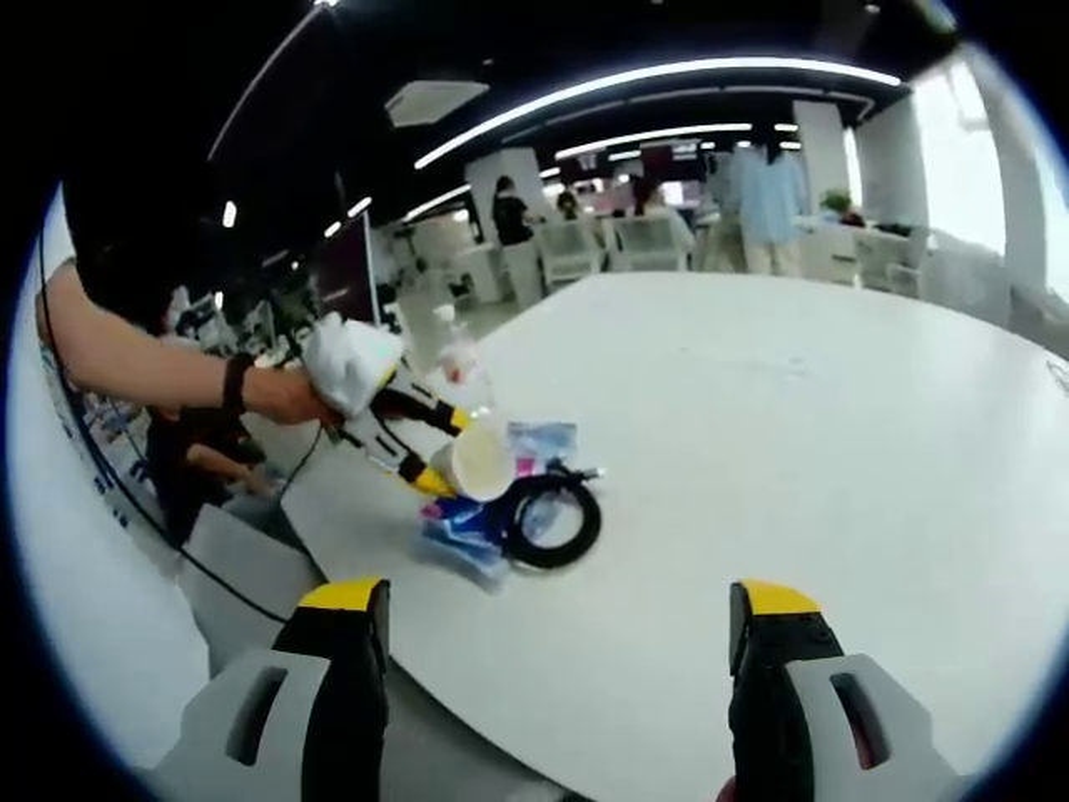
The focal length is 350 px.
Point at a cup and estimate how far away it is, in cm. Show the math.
Position in the image: (476, 463)
Edge pixels: (457, 438), (506, 488)
Size in pixels = √((506 − 457)² + (488 − 438)²) = 70 px
Physical size ≈ 6.7 cm
Depth = focal length × physical size ÷ size in pixels = 350 × 6.7 ÷ 70 = 33.5 cm
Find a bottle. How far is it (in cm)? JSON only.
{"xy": [458, 358], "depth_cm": 49.3}
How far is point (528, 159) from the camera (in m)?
4.018
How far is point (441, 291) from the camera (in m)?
4.410
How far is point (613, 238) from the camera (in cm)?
282.7
